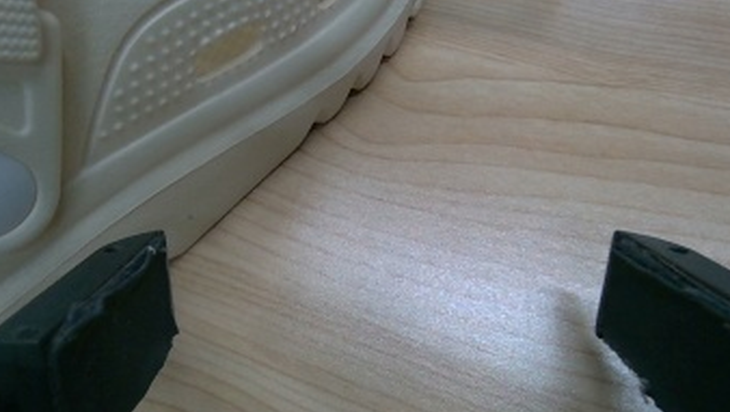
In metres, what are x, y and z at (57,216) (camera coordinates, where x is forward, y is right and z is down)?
(0.086, -0.059, 0.002)

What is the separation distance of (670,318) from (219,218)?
0.101 meters

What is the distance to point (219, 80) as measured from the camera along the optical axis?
0.336ft

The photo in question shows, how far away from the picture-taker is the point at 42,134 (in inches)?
2.98

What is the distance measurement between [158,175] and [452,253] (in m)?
0.070

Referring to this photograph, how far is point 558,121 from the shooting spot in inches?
5.10

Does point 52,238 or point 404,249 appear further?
point 404,249

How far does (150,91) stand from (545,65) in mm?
107

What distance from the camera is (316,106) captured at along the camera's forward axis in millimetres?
126

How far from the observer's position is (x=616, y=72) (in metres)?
0.135

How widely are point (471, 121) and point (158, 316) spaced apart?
95 mm

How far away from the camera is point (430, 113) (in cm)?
13.5

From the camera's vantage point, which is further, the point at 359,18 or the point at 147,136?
the point at 359,18

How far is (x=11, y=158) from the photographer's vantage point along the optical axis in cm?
7.4

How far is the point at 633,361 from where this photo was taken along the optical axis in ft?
0.275

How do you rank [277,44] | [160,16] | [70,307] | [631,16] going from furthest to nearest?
[631,16] > [277,44] > [160,16] > [70,307]

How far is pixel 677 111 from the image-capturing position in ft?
0.417

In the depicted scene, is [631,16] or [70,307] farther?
[631,16]

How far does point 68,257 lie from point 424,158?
0.289 ft

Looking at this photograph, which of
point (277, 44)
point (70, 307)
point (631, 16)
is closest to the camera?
point (70, 307)

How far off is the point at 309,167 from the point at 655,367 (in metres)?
0.091

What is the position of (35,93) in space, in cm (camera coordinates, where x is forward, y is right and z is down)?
(7.2, -5.2, -1.8)

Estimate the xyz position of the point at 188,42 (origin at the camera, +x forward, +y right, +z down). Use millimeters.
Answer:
(93, -35, -33)
